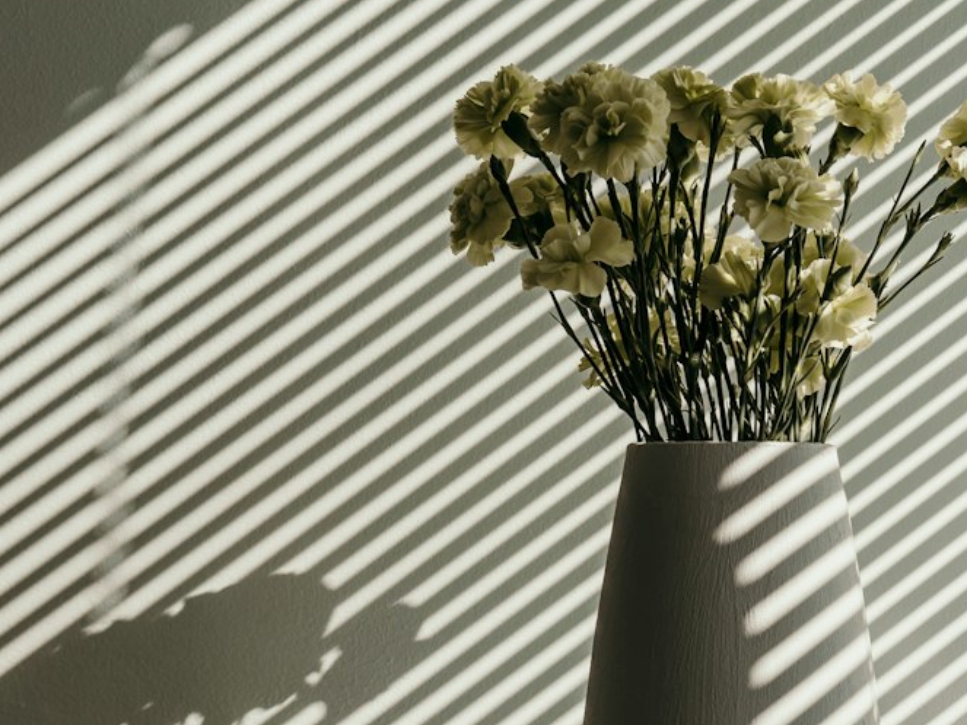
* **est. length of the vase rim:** 8.5 centimeters
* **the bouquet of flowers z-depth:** 122.5 centimeters
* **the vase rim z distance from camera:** 113.9 centimeters
